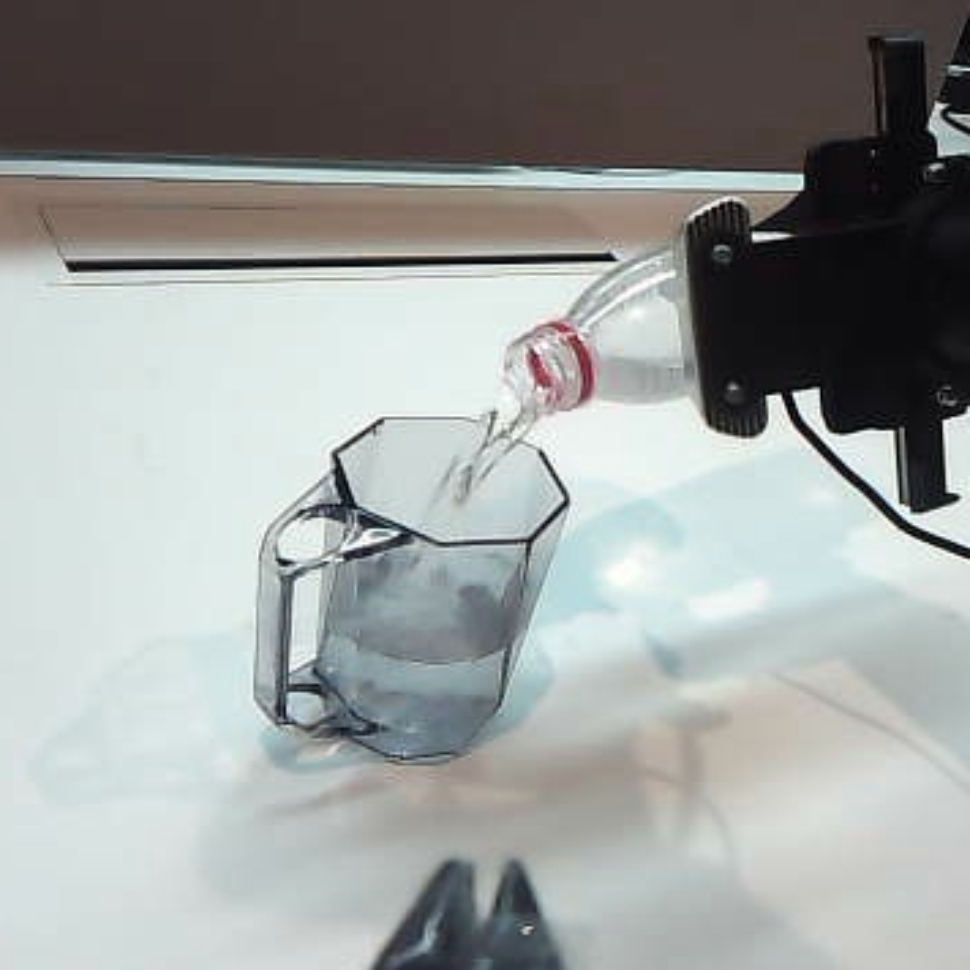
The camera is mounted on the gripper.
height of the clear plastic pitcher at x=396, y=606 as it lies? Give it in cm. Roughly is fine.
10 cm
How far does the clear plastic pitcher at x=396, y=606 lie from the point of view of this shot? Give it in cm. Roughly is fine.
42 cm
